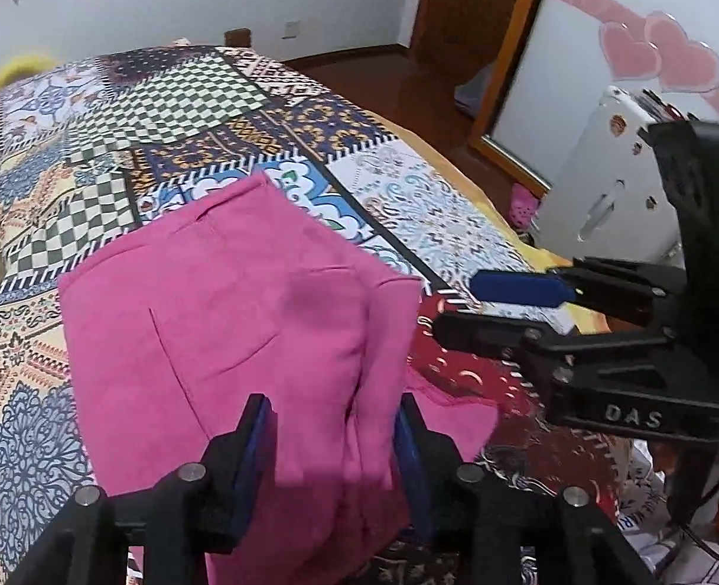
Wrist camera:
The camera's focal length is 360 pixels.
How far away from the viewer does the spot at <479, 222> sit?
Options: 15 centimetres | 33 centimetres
33 centimetres
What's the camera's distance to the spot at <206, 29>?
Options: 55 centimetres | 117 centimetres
117 centimetres
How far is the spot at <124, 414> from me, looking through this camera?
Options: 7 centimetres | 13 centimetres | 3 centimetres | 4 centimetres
13 centimetres
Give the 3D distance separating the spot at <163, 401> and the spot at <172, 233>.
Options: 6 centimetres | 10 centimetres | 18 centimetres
10 centimetres
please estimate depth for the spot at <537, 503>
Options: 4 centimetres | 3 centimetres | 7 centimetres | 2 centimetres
7 centimetres
